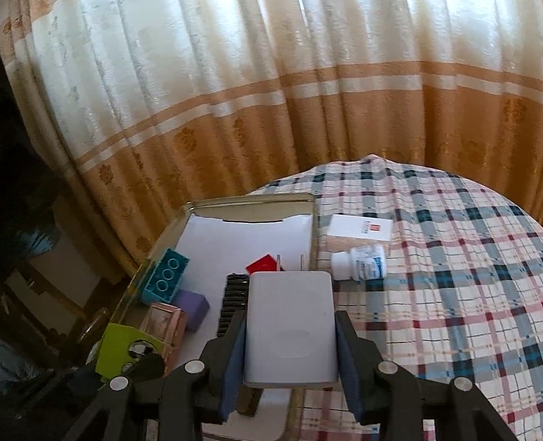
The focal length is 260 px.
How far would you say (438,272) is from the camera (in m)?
0.239

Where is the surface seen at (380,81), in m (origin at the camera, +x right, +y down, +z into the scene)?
(0.231, -0.313, 0.477)

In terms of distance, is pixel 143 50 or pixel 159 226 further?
pixel 159 226

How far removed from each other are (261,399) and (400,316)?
14.9cm

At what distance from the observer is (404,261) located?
0.265 metres

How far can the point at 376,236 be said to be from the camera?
0.900ft

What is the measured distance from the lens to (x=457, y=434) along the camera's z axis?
0.123 feet

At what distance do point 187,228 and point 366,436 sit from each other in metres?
0.346

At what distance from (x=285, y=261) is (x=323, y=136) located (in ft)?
1.341

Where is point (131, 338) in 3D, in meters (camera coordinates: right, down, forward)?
(-0.092, 0.073, 0.138)

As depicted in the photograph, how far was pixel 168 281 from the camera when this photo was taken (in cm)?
26.5

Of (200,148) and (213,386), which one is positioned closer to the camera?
(213,386)

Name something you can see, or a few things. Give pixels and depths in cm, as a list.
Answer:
- white charger [289,331]: 10.3 cm

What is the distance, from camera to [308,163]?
2.192 ft

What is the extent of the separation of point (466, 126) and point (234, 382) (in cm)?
75.9

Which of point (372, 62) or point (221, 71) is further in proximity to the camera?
point (221, 71)

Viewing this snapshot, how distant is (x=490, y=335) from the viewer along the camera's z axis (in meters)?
0.160

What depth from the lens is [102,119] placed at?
2.402 ft
